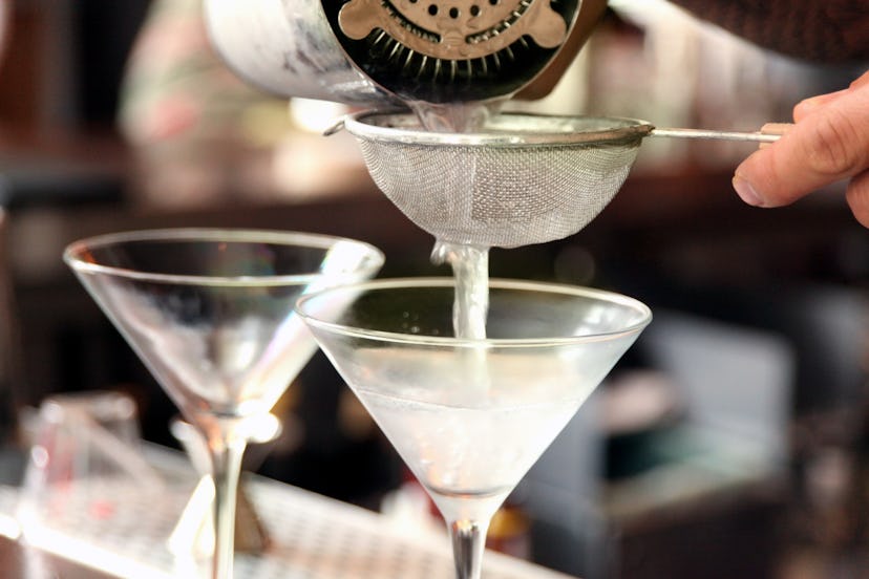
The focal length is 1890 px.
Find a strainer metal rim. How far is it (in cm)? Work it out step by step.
Location: (503, 138)
Opposite edges: (341, 124), (650, 132)
Span in the image = √((650 − 341)² + (132 − 124)²) = 309 px
Real span ≈ 8.9 cm
Depth = focal length × real span ÷ span in the image = 1890 × 8.9 ÷ 309 = 54.4 cm
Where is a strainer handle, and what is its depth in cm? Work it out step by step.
Location: (728, 135)
Opposite edges: (649, 134), (792, 125)
Span in the image = √((792 − 649)² + (134 − 125)²) = 143 px
Real span ≈ 4.0 cm
Depth = focal length × real span ÷ span in the image = 1890 × 4.0 ÷ 143 = 52.9 cm
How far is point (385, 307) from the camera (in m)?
0.59
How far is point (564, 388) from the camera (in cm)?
55.6
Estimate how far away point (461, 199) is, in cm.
55.2
